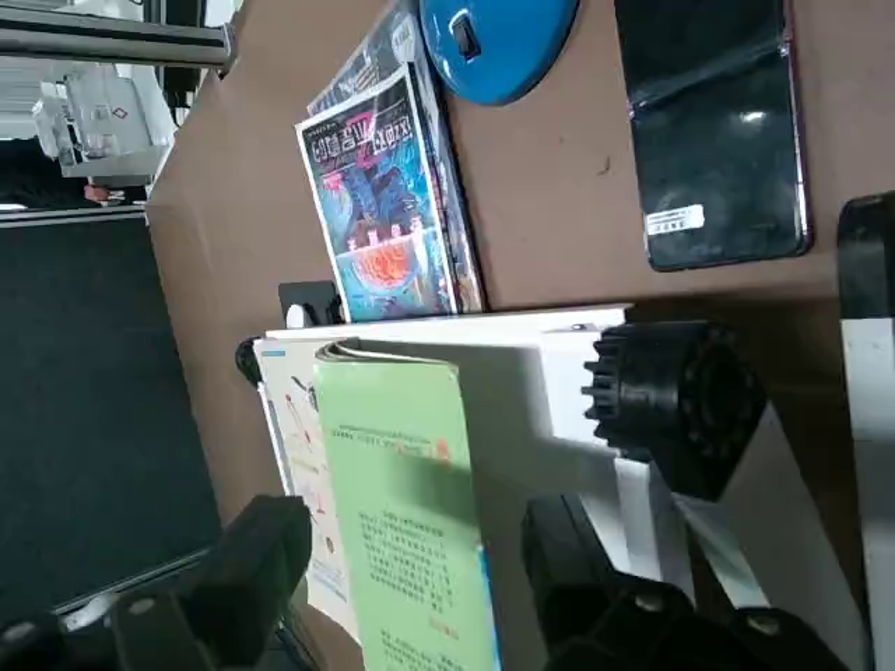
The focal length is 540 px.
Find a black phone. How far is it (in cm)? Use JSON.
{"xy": [709, 63], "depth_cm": 23.3}
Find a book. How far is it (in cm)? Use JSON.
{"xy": [361, 146], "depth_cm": 45.5}
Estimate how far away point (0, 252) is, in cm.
157.5
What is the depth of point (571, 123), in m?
0.310
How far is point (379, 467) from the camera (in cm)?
21.1
